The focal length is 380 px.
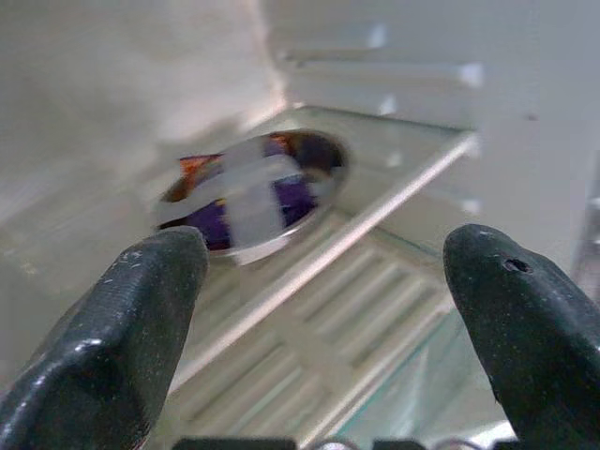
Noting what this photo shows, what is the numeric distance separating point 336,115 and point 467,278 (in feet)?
1.222

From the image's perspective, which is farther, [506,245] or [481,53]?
[481,53]

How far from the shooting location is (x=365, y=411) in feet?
1.219

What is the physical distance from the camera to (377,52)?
34.0cm

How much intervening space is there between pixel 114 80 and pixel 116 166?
3.36 inches

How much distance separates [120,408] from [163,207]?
0.869 ft

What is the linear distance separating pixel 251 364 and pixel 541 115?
341 millimetres

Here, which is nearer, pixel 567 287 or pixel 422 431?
pixel 567 287

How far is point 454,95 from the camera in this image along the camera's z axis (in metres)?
0.308

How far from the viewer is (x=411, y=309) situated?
15.64 inches

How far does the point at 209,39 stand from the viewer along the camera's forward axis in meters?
0.414

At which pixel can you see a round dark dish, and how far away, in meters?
(254, 193), 0.278 meters

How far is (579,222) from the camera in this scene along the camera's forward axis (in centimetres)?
30.0

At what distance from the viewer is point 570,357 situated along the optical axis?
0.197ft

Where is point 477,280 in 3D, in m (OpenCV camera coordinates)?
(0.038, 0.012, 0.083)

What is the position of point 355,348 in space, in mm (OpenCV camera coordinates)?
(51, 122, 381)

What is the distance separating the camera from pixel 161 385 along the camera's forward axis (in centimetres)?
7.6

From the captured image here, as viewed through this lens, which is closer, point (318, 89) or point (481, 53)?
point (481, 53)
